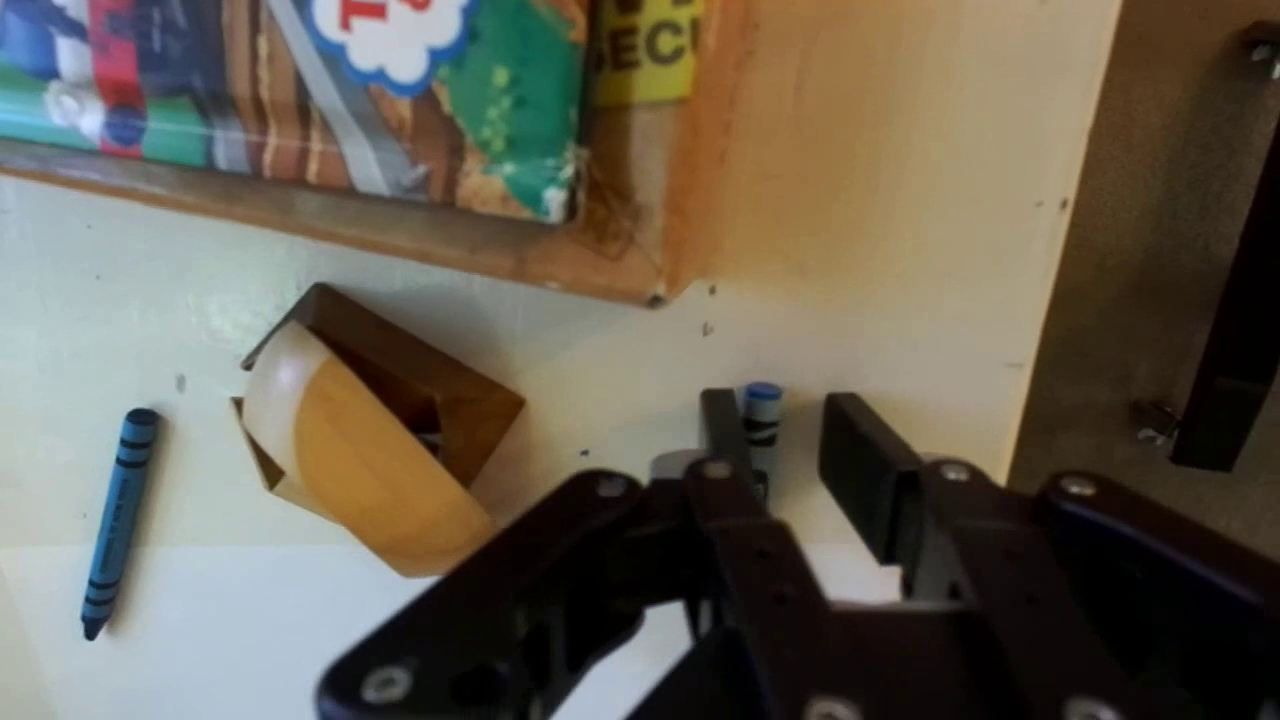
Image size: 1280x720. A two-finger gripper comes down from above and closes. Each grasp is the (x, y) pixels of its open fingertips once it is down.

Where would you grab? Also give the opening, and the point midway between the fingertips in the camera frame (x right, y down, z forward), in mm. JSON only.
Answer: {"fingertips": [[83, 507], [165, 552]], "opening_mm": 30, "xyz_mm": [-158, 51, 223]}

